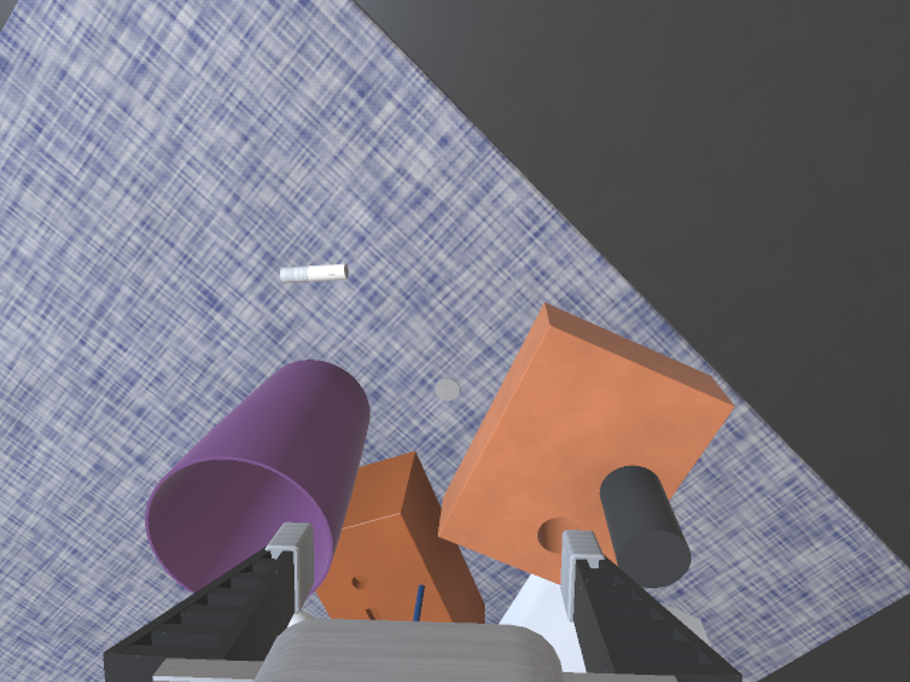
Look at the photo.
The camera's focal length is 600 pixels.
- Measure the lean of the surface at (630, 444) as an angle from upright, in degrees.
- 90°
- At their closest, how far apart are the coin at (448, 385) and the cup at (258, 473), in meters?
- 0.050 meters
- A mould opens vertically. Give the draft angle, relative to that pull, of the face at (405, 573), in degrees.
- 90°
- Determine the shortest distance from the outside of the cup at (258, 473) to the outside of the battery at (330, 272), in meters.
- 0.058 meters
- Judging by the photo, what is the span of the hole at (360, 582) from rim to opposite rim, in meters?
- 0.012 meters
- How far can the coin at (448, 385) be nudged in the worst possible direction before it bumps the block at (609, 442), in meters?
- 0.025 meters
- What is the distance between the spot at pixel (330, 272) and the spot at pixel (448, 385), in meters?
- 0.114 meters
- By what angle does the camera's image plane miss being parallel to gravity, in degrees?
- 68°
